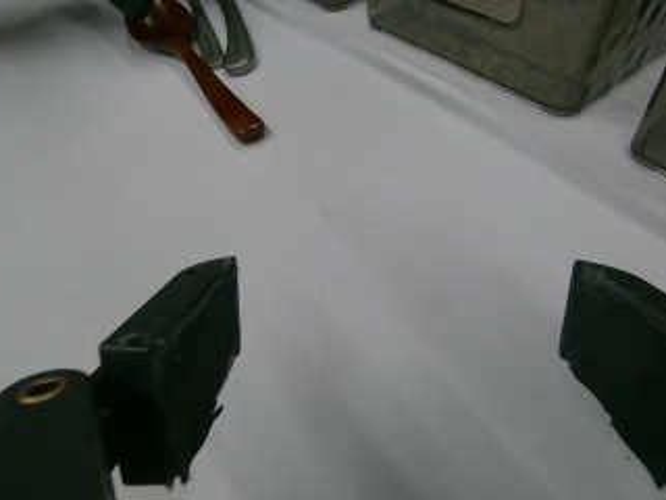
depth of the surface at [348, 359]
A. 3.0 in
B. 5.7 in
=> B.
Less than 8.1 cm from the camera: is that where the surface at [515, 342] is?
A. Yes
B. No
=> B.
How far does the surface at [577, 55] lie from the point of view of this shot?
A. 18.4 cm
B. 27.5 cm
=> A.
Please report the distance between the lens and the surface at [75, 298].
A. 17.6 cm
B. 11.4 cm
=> A.
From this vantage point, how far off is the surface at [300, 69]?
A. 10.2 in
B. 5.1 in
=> A.
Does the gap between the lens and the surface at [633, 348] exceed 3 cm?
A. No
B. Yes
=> B.
